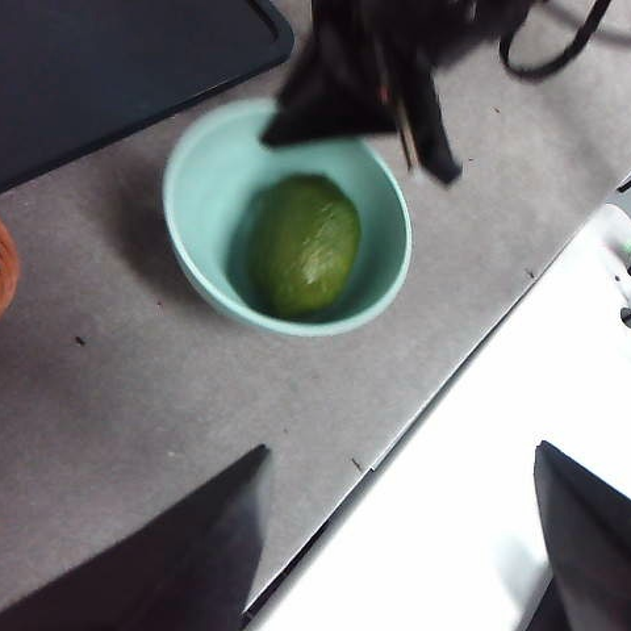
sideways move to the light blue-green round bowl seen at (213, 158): left 100 mm
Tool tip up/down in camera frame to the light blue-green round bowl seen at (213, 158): up
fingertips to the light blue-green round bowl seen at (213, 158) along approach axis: 213 mm
